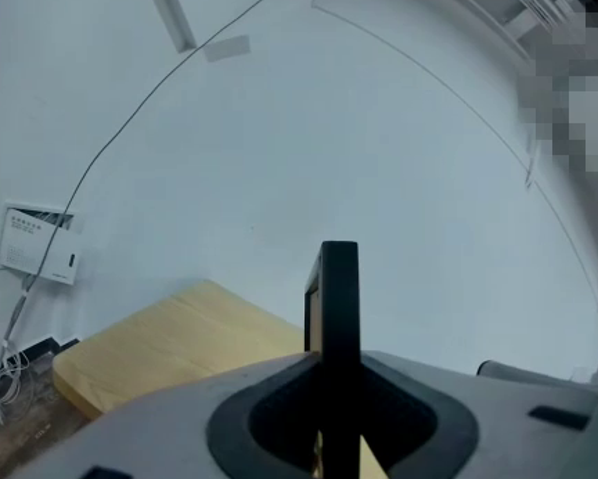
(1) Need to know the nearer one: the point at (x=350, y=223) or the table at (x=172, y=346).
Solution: table at (x=172, y=346)
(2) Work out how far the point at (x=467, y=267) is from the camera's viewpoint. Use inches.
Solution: 31.0
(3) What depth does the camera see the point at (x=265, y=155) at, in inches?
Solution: 29.5
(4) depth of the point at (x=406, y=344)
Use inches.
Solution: 30.4
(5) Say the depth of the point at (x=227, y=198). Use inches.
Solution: 29.2
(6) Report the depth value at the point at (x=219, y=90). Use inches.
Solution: 29.1
